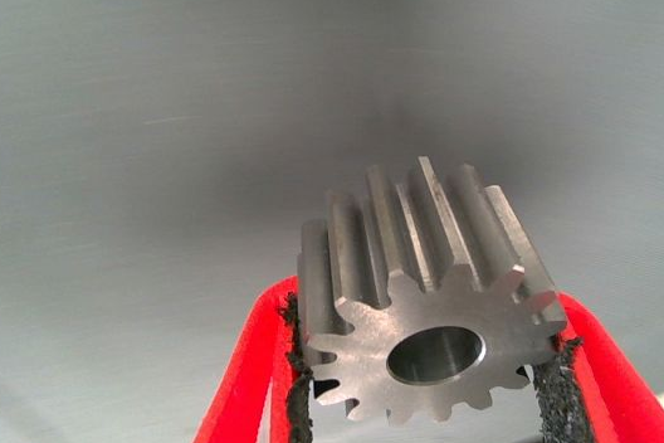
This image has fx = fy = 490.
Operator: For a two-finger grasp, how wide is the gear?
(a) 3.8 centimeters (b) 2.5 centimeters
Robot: a
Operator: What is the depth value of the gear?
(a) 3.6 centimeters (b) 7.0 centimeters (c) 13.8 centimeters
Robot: b
